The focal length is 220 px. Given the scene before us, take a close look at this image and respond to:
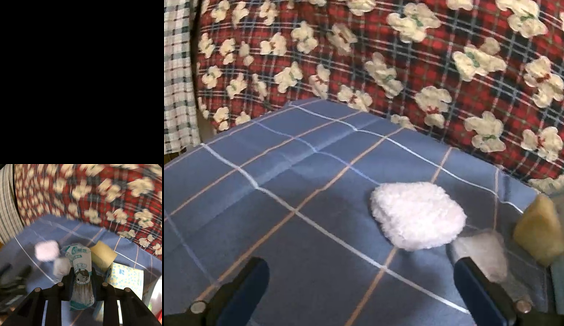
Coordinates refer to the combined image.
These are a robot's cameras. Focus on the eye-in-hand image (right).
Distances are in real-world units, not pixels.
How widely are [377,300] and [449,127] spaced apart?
0.979 feet

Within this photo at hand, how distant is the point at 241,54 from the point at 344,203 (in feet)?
1.762

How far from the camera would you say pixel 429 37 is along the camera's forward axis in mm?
286

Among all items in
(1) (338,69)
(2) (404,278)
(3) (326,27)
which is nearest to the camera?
(2) (404,278)

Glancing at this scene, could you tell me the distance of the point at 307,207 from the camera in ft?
0.637

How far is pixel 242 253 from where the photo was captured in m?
0.140

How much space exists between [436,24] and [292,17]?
31.4 cm

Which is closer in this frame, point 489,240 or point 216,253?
point 216,253

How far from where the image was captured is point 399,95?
37.5 cm

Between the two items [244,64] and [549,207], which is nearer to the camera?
[549,207]

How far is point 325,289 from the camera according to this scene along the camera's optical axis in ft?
0.438

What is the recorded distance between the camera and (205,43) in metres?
0.483

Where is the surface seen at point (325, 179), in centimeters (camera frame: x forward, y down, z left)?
(23.2, 1.7, 4.1)

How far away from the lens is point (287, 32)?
1.403ft

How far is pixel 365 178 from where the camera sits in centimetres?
24.7

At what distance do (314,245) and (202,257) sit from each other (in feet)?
0.304

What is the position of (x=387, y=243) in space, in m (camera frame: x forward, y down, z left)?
(0.178, 0.067, -0.021)
